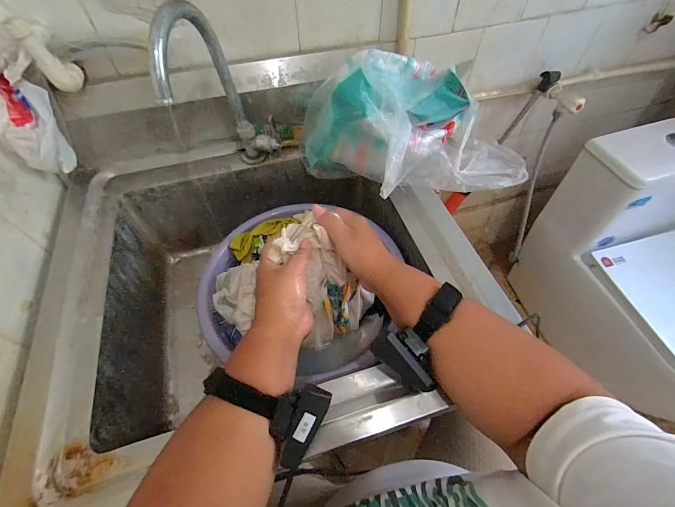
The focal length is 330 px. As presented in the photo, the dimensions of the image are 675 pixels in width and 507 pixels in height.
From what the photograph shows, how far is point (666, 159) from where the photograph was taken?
0.760 meters

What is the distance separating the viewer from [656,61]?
31.76 inches

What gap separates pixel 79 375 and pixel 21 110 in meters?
0.367

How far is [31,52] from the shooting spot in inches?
16.59

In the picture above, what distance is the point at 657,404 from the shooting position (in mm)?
957

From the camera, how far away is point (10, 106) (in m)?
0.431

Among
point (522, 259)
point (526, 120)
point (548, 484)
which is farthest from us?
point (522, 259)

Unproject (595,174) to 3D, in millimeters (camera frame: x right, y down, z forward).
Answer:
(619, -190, 782)

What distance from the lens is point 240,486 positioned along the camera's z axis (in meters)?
0.271

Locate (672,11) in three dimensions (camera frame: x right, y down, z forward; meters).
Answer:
(0.727, -0.524, 0.707)

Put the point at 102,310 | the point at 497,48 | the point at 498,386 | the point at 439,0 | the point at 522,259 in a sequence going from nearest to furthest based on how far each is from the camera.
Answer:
the point at 498,386, the point at 102,310, the point at 439,0, the point at 497,48, the point at 522,259

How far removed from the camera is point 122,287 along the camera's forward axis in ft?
1.653

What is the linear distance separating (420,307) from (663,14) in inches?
36.45

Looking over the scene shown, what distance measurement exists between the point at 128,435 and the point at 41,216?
13.58 inches

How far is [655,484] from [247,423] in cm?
29.4

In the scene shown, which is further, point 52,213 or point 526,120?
point 526,120

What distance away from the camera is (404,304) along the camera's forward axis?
355 millimetres

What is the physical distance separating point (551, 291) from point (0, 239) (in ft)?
4.307

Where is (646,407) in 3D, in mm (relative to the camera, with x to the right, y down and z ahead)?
(953, 477, 1006)

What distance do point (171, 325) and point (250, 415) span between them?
0.396 metres

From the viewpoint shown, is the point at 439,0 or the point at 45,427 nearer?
the point at 45,427

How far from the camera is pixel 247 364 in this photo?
31.1 cm

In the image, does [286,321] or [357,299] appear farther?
[357,299]
